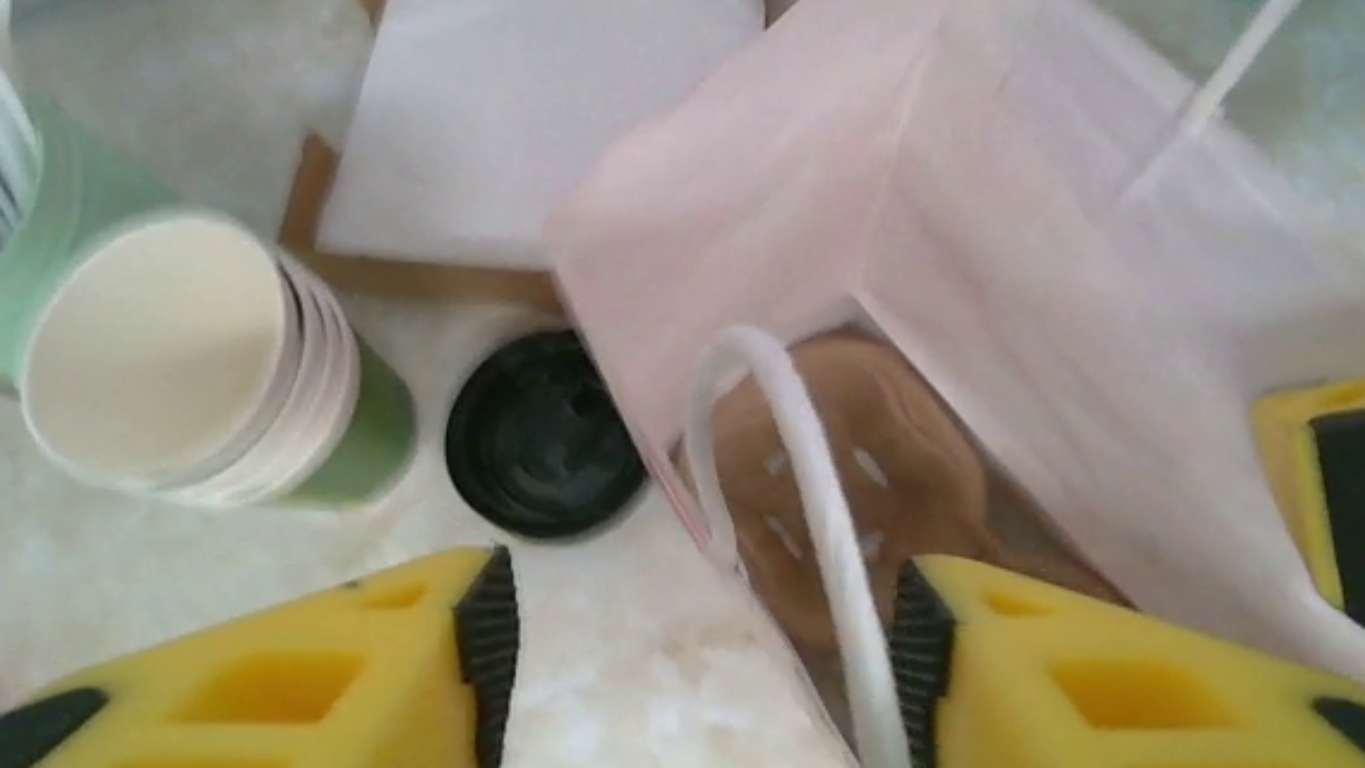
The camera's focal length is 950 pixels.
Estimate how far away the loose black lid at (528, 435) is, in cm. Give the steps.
True size ≈ 8.9 cm
Edges: (489, 356), (579, 536)
Size in pixels = sqrt((579 - 489)^2 + (536 - 356)^2) = 201 px
Depth = focal length * true size / size in pixels = 950 * 8.9 / 201 = 42.1 cm
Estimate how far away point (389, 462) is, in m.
0.399
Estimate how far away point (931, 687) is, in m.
0.088
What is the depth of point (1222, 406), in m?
0.199
